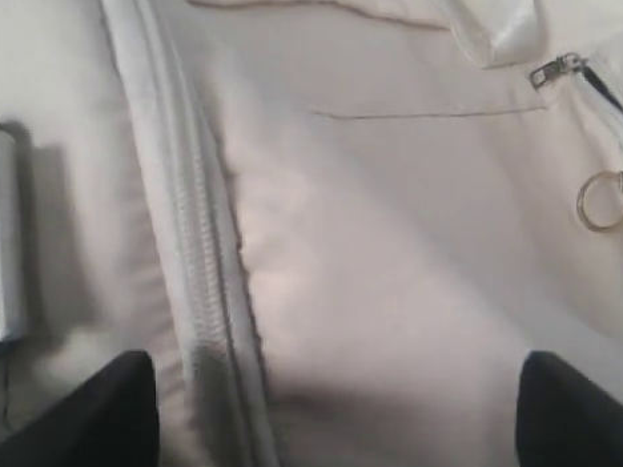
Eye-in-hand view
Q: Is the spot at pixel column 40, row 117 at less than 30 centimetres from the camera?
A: Yes
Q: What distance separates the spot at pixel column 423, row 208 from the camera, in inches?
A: 11.8 inches
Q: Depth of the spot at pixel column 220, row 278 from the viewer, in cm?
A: 13.4 centimetres
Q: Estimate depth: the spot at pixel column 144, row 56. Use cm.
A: 14.0 centimetres
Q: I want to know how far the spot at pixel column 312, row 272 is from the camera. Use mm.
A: 135 millimetres
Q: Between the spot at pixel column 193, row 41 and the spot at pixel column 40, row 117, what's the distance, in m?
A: 0.039 metres
